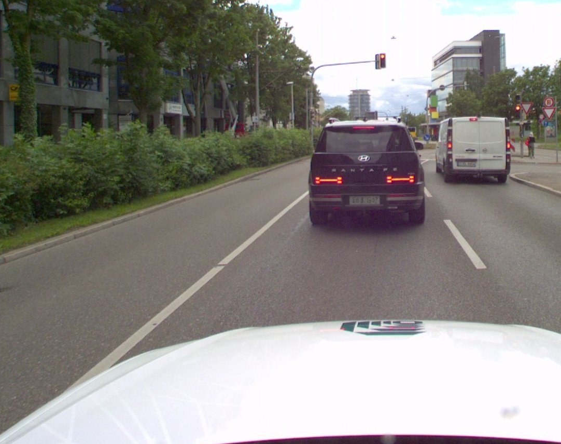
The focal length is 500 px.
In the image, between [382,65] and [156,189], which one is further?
[382,65]

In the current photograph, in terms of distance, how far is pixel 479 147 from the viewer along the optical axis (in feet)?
43.8

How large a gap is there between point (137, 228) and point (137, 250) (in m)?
2.09

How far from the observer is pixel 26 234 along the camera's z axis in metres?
8.79

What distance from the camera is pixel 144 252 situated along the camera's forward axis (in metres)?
7.42

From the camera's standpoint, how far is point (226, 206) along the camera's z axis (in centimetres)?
1159

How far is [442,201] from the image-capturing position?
10.4 m

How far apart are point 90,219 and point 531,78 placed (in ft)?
201

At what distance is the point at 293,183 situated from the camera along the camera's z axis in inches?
625

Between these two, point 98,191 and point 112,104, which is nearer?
point 98,191

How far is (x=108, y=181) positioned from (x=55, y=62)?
58.6 feet

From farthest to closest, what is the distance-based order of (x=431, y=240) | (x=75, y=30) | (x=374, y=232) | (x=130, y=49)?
1. (x=130, y=49)
2. (x=75, y=30)
3. (x=374, y=232)
4. (x=431, y=240)

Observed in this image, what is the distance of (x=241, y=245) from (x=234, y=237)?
0.70m

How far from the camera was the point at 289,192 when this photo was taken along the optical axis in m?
13.5

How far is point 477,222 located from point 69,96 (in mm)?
24157

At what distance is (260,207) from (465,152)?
20.8 ft

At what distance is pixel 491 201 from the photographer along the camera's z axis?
1021 cm

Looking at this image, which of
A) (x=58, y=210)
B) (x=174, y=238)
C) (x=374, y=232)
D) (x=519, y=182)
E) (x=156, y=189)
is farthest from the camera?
(x=519, y=182)

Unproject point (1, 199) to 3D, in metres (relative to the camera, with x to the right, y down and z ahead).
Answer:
(-4.06, -0.43, 8.53)

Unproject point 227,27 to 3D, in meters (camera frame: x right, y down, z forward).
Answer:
(-3.51, -13.02, 33.87)

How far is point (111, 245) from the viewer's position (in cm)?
813

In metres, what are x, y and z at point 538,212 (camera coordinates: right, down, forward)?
(4.80, -0.13, 8.75)

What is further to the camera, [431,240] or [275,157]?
[275,157]
